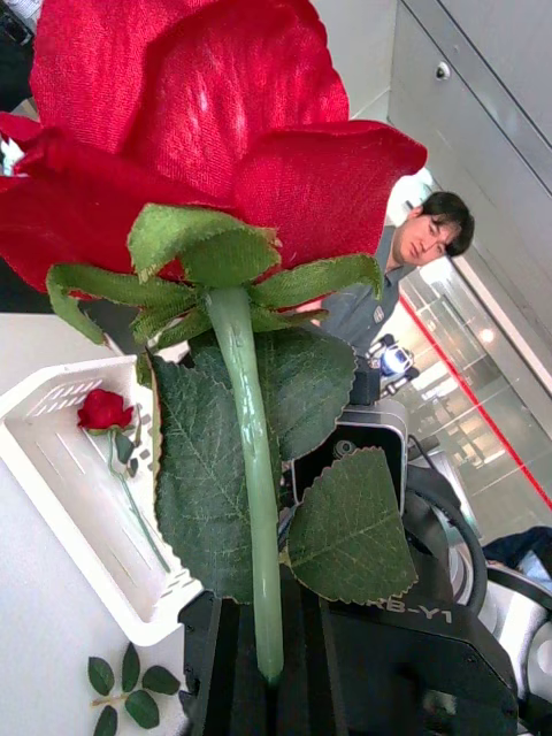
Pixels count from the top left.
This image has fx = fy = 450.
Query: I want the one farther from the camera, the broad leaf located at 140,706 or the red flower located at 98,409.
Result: That would be the red flower.
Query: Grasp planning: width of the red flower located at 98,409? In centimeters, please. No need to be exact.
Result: Around 8 cm, I'd say.
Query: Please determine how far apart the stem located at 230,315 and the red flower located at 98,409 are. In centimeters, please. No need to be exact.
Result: Approximately 71 cm.
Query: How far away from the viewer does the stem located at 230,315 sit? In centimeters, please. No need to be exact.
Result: Somewhere near 9 cm.
